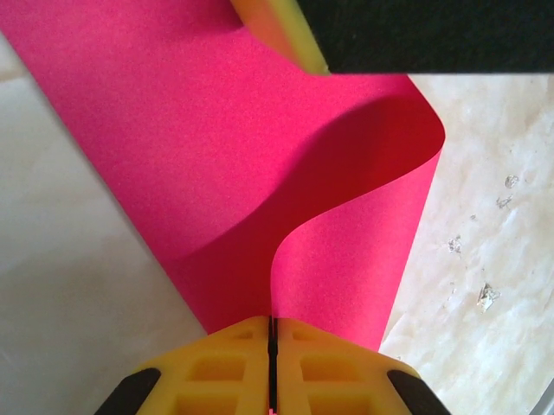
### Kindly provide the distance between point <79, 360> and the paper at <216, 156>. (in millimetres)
Approx. 59 millimetres

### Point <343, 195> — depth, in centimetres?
Approx. 10.0 centimetres

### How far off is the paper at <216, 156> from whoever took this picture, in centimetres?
Approx. 8.3 centimetres

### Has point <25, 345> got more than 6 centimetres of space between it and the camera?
Yes

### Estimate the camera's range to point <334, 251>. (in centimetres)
Approx. 9.7 centimetres

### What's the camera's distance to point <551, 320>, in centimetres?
Approx. 20.0 centimetres

